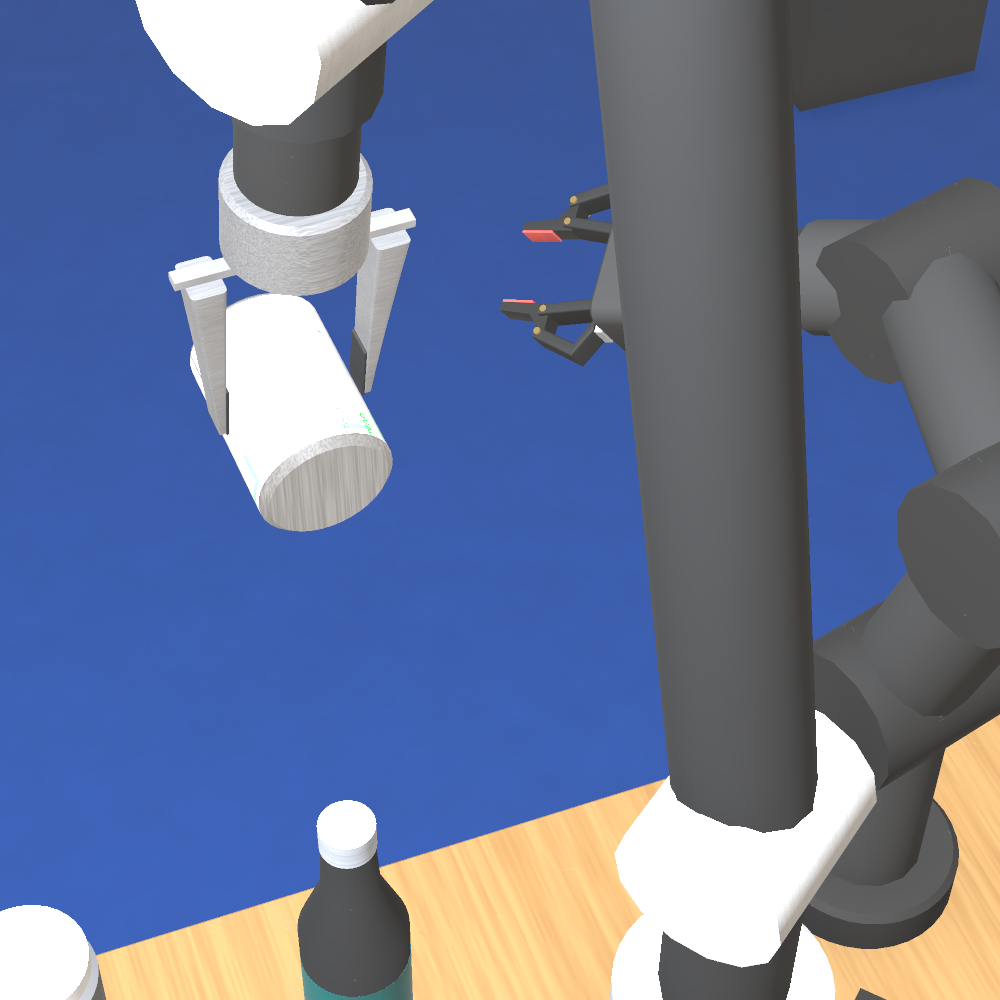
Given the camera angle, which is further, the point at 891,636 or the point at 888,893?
the point at 888,893

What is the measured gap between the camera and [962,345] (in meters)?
1.183

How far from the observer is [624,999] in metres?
1.313

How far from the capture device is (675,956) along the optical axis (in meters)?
1.268

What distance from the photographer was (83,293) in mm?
2852

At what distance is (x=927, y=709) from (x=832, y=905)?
0.186 metres

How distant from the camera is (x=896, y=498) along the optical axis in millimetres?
2627

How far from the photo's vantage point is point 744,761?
1117 mm

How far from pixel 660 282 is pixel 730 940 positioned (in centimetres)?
41.0

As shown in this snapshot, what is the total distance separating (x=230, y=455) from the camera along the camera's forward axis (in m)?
2.665

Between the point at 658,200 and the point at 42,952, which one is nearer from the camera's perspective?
the point at 658,200

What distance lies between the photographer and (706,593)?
1041mm

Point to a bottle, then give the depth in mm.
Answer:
(353,916), 1187 mm

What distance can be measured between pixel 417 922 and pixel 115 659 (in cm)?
113.4

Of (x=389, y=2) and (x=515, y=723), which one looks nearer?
(x=389, y=2)

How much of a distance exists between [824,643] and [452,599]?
1.290m

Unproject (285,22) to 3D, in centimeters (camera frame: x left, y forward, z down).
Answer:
(8.6, 91.6, -19.0)

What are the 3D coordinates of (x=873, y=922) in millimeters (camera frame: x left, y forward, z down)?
(-220, 1353, 249)
